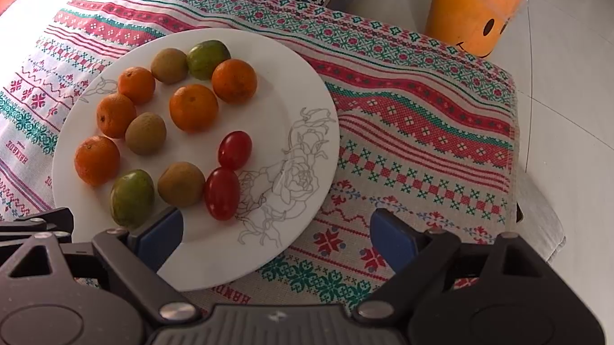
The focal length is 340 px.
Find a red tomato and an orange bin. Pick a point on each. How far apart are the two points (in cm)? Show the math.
Red tomato: at (221, 189), depth ≈ 18.5 cm
Orange bin: at (467, 16), depth ≈ 53.6 cm
Gap across the image ≈ 46.7 cm
Depth gap = 53.6 − 18.5 = 35.1 cm
Distance = √(gap across the image² + depth gap²) = √(46.7² + 35.1²) = 58.4 cm
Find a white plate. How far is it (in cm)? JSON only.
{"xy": [289, 118], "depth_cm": 22.4}
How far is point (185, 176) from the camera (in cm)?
18.6
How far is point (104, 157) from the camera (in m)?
0.20
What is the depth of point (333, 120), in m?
0.21
